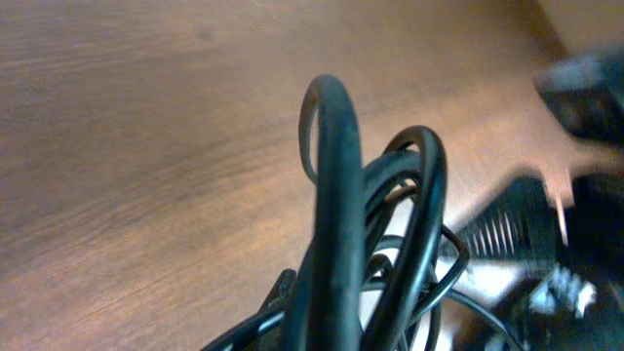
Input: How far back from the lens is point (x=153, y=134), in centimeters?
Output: Roughly 33.7 centimeters from the viewpoint.
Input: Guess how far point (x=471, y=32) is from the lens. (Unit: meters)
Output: Its depth is about 0.612 meters.
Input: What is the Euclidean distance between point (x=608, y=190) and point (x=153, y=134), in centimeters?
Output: My estimate is 37.5 centimeters.
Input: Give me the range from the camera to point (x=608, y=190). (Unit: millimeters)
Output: Maybe 171 millimeters.
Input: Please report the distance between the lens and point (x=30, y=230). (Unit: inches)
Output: Close to 10.9 inches.
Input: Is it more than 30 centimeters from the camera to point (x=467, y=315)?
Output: yes
